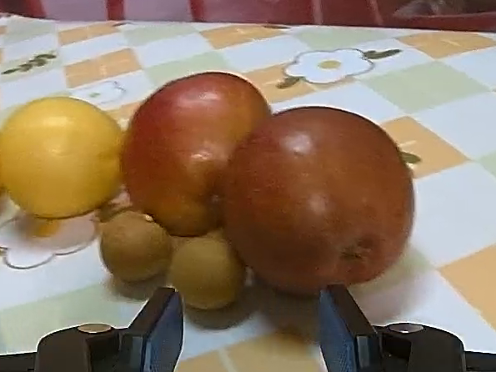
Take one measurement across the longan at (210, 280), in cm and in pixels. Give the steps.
Physical size: about 2.8 cm
Edges: (179, 240), (229, 305)
Apparent size = sqrt((229 - 179)^2 + (305 - 240)^2) = 82 px
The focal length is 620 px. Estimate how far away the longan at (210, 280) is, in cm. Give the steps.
Depth = focal length * physical size / apparent size = 620 * 2.8 / 82 = 21.2 cm
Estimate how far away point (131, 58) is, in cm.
45.8
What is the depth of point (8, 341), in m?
0.217
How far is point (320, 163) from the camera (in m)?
0.190
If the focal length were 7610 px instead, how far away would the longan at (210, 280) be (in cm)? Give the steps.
Depth = focal length * physical size / apparent size = 7610 * 2.8 / 82 = 259.9 cm
